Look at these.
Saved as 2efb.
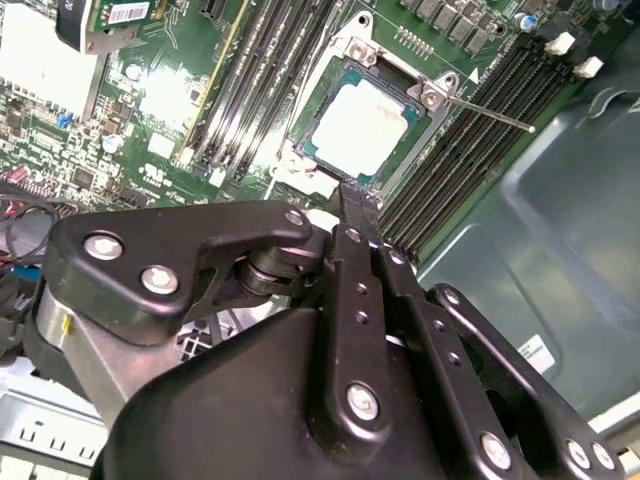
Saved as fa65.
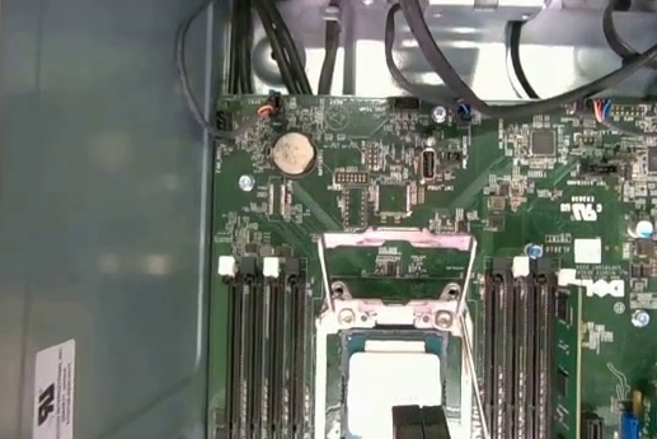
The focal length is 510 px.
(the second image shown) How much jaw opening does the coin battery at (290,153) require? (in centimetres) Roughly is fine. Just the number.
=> 2
